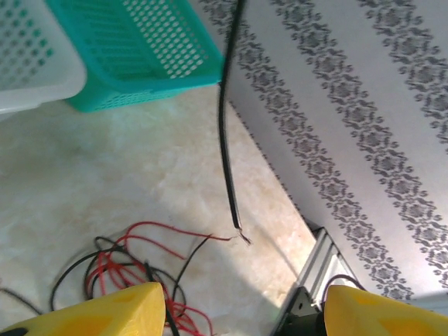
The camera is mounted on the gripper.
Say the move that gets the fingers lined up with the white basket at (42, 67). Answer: Left 192 mm / up 49 mm
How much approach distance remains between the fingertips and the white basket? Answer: 236 mm
